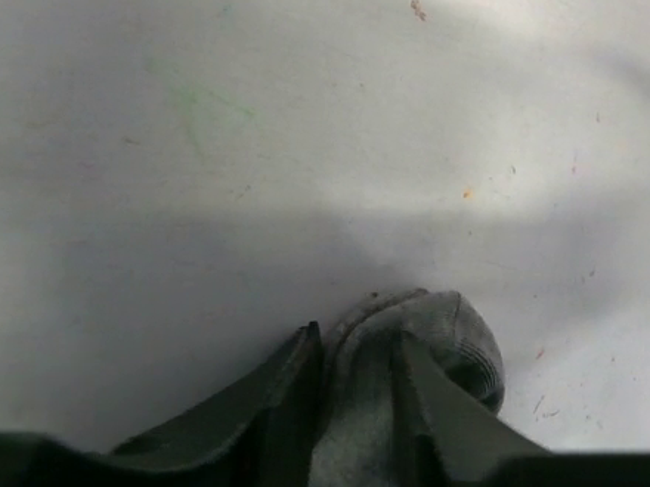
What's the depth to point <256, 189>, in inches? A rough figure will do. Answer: 5 in.
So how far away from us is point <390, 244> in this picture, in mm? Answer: 161 mm.
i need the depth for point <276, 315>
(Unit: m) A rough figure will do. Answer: 0.14 m.
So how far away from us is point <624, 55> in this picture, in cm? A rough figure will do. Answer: 20 cm.
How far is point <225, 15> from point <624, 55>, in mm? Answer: 156 mm.
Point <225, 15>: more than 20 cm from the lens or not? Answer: No.
